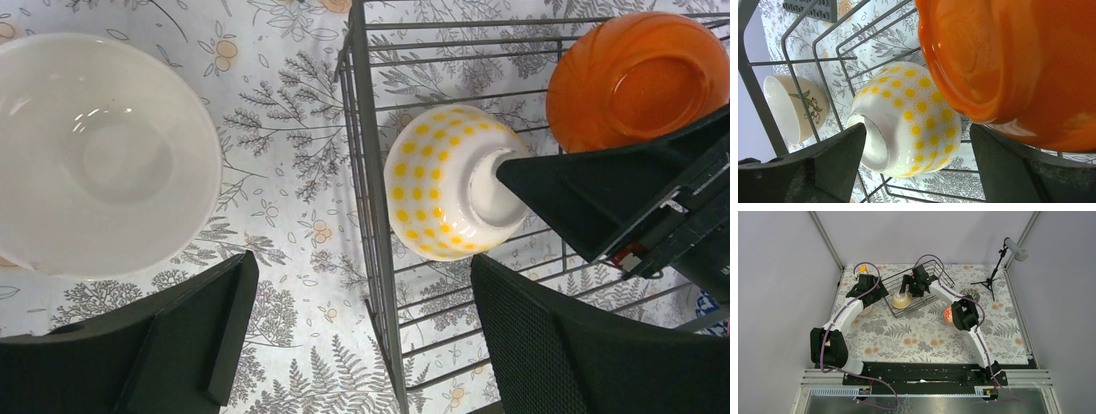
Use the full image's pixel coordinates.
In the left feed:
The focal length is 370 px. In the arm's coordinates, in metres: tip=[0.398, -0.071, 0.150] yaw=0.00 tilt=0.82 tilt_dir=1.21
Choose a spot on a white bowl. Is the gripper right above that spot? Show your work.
White bowl: pixel (99, 155)
Where the gripper would land: (299, 214)
Offset right in the picture ≈ -0.125 m
Offset up in the picture ≈ 0.043 m
Picture right, in the arm's axes = (cos(yaw), sin(yaw)) = (cos(0.00), sin(0.00)) = (1.000, 0.000)
Picture up, in the arm's axes = (-sin(yaw), cos(yaw)) = (0.000, 1.000)
Move = offset right × picture right + offset up × picture up = -0.125 × (1.000, 0.000) + 0.043 × (0.000, 1.000) = (-0.125, 0.043) m
Target = tip + move = (0.398, -0.071) + (-0.125, 0.043) = (0.273, -0.028) m
Distance to move = √((-0.125)² + 0.043²) = 0.132 m
Lined up (within 0.02 m)? 0.132 ≥ 0.02, so no
